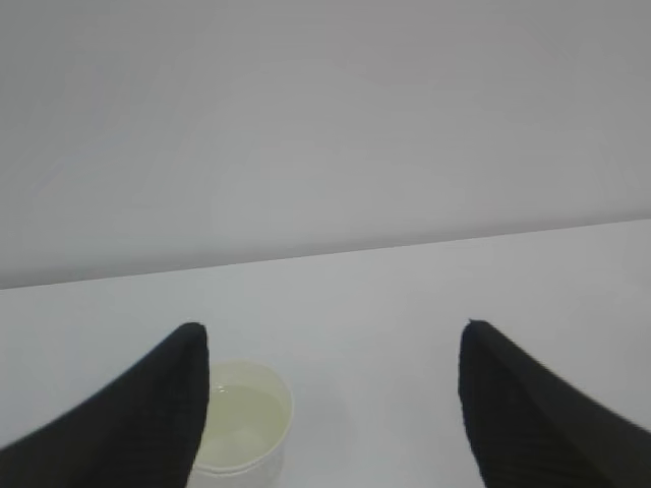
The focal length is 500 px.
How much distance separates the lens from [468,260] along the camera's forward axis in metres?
0.56

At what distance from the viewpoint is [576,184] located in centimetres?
61.6

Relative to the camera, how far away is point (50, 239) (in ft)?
1.65

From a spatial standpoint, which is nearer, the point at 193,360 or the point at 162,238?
the point at 193,360

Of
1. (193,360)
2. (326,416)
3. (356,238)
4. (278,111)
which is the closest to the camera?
(193,360)

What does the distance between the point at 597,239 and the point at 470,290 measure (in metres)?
0.21

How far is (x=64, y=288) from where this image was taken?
49.1 cm

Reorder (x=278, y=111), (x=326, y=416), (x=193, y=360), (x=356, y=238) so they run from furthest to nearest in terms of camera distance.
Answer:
(x=356, y=238) → (x=278, y=111) → (x=326, y=416) → (x=193, y=360)

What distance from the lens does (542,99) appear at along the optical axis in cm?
53.2

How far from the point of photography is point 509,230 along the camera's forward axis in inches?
25.09

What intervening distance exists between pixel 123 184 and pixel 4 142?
101mm

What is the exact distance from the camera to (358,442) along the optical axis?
369 millimetres

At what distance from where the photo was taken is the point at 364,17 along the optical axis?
44.2cm

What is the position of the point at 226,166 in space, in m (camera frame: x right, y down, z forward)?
(-0.098, -0.061, 0.496)

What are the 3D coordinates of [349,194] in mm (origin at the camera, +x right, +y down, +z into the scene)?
(26, -36, 550)

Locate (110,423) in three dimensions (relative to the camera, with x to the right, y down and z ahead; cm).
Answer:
(-3.2, 2.9, 7.5)

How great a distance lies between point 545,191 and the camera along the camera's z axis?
0.61 m

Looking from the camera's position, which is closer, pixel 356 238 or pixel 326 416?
pixel 326 416

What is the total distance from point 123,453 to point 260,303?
0.42m

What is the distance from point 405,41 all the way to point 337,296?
25.1 centimetres

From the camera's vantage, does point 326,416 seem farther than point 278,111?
No

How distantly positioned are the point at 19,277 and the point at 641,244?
2.301ft

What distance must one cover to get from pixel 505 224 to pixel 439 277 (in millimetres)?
152
